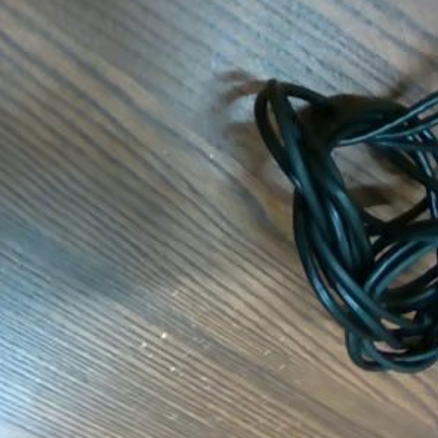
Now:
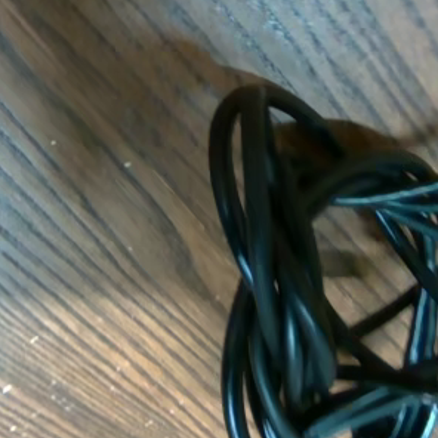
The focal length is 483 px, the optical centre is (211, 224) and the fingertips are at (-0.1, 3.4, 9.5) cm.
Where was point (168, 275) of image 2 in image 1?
[252, 227]
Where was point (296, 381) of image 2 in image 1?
[345, 248]
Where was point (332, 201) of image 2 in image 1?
[340, 140]
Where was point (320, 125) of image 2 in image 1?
[324, 101]
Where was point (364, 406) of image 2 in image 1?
[400, 255]
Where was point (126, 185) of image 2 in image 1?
[213, 170]
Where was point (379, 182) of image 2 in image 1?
[369, 124]
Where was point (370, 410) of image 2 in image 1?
[406, 258]
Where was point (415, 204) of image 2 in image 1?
[399, 132]
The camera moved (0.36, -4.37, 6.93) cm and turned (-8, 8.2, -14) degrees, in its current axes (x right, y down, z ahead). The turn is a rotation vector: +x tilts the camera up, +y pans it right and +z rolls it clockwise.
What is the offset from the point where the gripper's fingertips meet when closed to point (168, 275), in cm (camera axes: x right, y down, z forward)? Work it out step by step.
Match in image 1: (252, 227)
Lens distortion: small
With the camera's turn undone = (252, 227) rotated by (8, -8.2, 14) degrees = (190, 161)
Parallax in y = 161 - 275 = -114 px
Pixels from centre = 161 - 224 = -63 px
Depth = (focal length × move down - pixels from centre × move ahead) / parallax = (483 × (-4.37) - (-63) × 6.93) / (-114) = (-2110.71 - (-436.59)) / (-114) = -1674.12 / (-114) = 14.7 cm
Right of the camera = (x - centre x) × depth / focal length = (168 - 211) × 14.7 / 483 = -1.3 cm
Down from the camera = (y - centre y) × depth / focal length = (275 - 224) × 14.7 / 483 = 1.6 cm
From the fingertips = (right, down, depth) - fingertips = (-1.3, 1.6, 14.7) - (-0.1, 3.4, 9.5) = (-1.2, -1.8, 5.2) cm
Would closing now pinch that exact spot? no
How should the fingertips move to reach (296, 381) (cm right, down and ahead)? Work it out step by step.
Match in image 1: (345, 248)
Lens distortion: small
With the camera's turn undone = (345, 248) rotated by (8, -8.2, 14) degrees = (272, 204)
Parallax in y = 204 - 381 = -177 px
Pixels from centre = 204 - 224 = -20 px
Depth = (focal length × move down - pixels from centre × move ahead) / parallax = (483 × (-4.37) - (-20) × 6.93) / (-177) = (-2110.71 - (-138.6)) / (-177) = -1972.11 / (-177) = 11.1 cm
Right of the camera = (x - centre x) × depth / focal length = (296 - 211) × 11.1 / 483 = 2.0 cm
Down from the camera = (y - centre y) × depth / focal length = (381 - 224) × 11.1 / 483 = 3.6 cm
From the fingertips = (right, down, depth) - fingertips = (2.0, 3.6, 11.1) - (-0.1, 3.4, 9.5) = (2.1, 0.2, 1.6) cm
Would closing now pinch that exact spot? maybe
